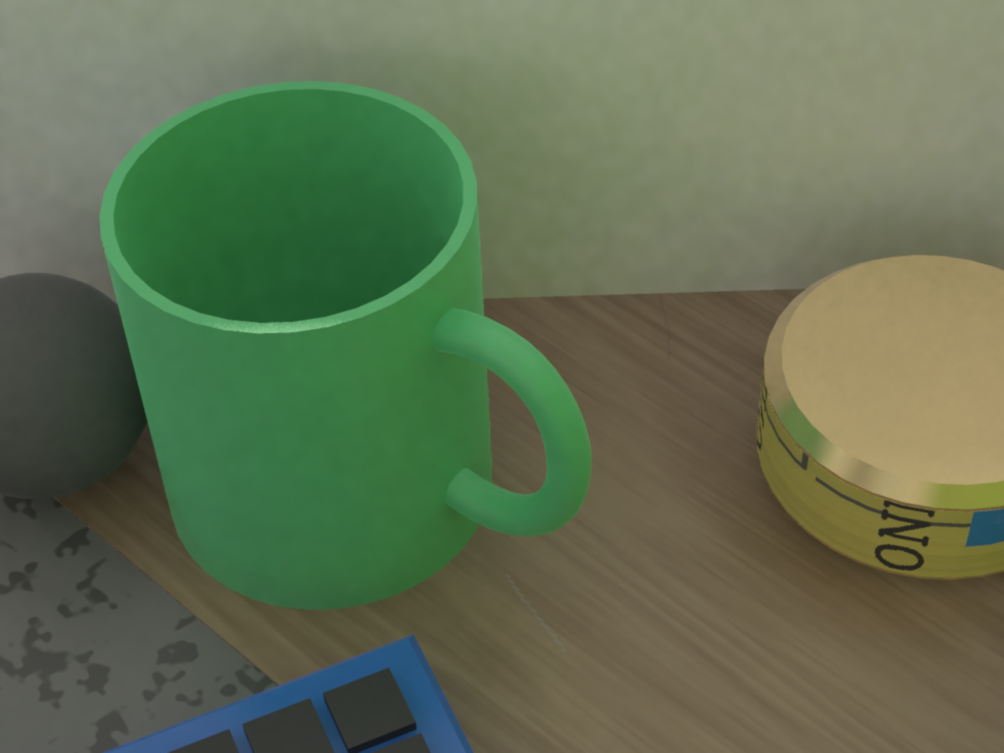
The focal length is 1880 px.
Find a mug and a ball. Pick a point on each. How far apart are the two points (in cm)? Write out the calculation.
Mug: at (339, 402), depth ≈ 40.4 cm
Ball: at (63, 386), depth ≈ 44.6 cm
Offset in the image plane ≈ 6.9 cm
Depth offset = 44.6 - 40.4 = 4.2 cm
Distance = sqrt(offset in the image plane^2 + depth offset^2) = sqrt(6.9^2 + 4.2^2) = 8.1 cm
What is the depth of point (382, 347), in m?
0.40
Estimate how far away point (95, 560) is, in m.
0.47
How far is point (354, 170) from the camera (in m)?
0.46
